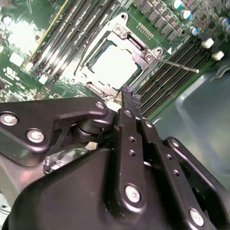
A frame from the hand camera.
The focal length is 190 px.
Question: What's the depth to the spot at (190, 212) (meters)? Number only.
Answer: 0.065

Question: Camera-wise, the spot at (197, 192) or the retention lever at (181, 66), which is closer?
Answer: spot at (197, 192)

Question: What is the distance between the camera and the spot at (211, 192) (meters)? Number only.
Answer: 0.093

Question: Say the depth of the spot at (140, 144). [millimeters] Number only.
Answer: 93

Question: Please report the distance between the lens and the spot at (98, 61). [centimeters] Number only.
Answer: 21.7

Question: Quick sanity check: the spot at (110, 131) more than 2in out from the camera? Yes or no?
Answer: yes

